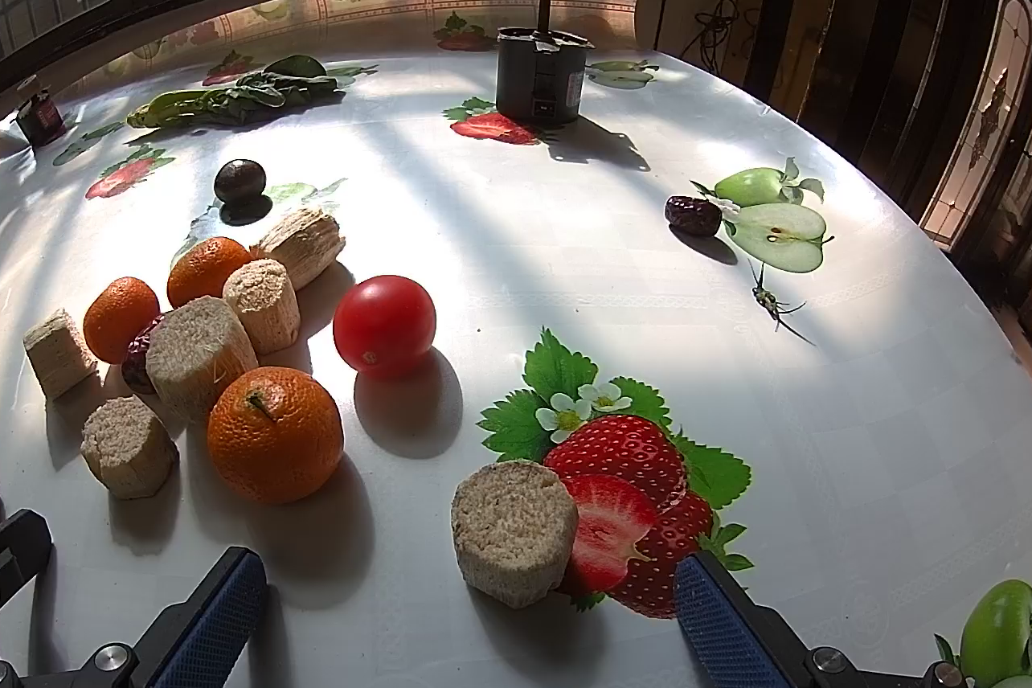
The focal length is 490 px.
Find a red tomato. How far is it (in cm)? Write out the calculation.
Pixel: (385, 321)
Edges: (333, 326), (435, 326)
Size in pixels = 435 - 333 = 102 px
True size ≈ 2.9 cm
Depth = focal length · true size / size in pixels = 490 · 2.9 / 102 = 13.9 cm
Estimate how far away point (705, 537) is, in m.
0.116
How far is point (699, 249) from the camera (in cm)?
19.4
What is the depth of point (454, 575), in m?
0.112
